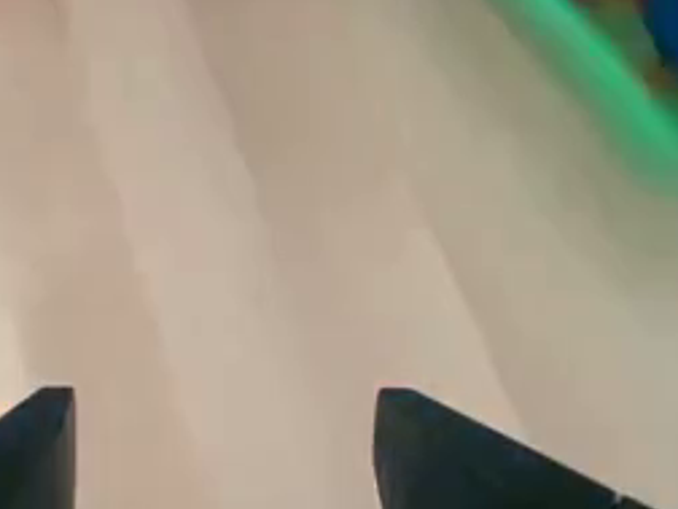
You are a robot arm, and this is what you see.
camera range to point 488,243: 27.8 cm
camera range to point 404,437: 10.2 cm
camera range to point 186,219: 29.7 cm
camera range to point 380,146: 29.5 cm
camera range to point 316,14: 31.8 cm
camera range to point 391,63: 30.6 cm
